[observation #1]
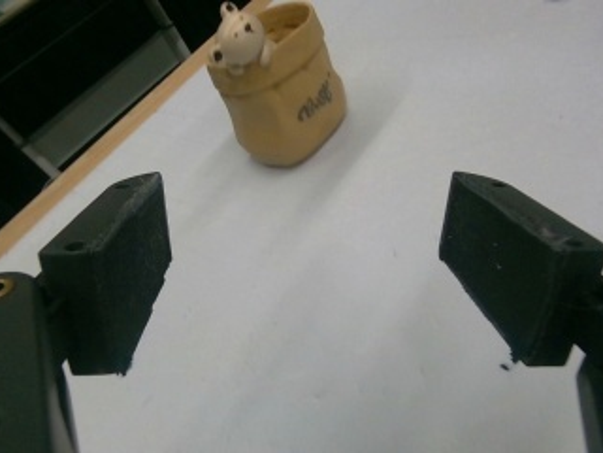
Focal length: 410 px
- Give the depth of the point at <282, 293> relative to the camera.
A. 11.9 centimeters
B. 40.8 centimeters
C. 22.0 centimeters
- C.
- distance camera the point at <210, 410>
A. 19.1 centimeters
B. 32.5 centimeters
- A.
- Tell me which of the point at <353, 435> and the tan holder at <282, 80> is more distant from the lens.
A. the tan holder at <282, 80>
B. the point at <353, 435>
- A.
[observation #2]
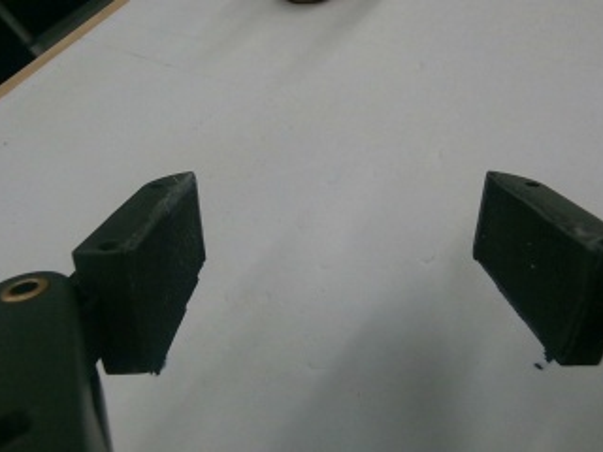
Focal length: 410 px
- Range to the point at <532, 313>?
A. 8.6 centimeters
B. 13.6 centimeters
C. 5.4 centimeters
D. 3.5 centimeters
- A.
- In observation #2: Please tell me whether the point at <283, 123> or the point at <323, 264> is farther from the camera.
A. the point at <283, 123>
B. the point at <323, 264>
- A.
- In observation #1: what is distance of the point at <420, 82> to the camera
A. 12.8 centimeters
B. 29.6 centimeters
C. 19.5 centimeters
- B.
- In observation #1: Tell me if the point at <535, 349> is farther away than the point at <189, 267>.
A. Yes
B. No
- B.
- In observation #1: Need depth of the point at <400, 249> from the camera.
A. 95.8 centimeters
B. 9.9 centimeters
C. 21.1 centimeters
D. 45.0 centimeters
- C.
